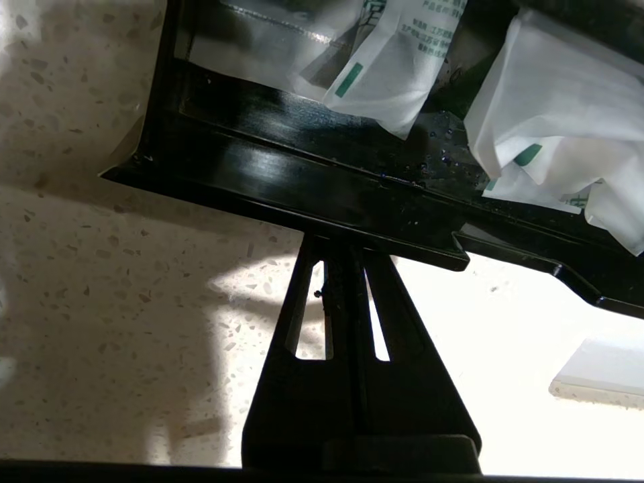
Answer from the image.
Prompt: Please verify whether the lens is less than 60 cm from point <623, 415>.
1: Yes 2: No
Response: 1

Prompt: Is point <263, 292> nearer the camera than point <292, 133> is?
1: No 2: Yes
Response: 1

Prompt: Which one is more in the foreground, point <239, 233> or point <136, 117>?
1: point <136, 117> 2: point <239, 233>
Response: 1

